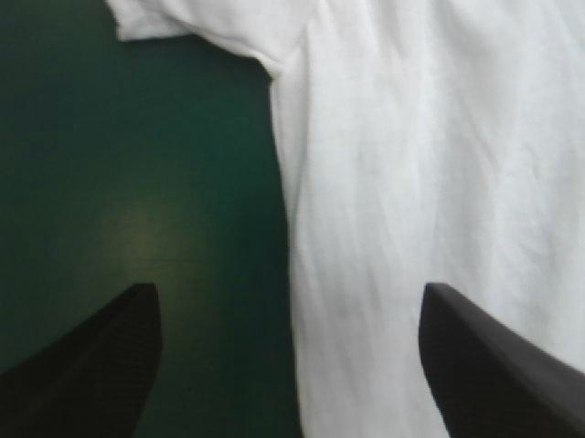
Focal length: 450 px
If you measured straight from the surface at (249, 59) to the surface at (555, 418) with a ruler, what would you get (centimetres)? About 13.2 cm.
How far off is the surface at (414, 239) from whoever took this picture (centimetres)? The depth is 15.8 cm.
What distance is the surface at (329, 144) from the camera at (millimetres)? 156 mm from the camera.
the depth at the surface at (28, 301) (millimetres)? The depth is 173 mm.
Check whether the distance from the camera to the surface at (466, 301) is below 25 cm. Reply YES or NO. YES
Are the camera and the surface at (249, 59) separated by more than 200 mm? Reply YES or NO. NO
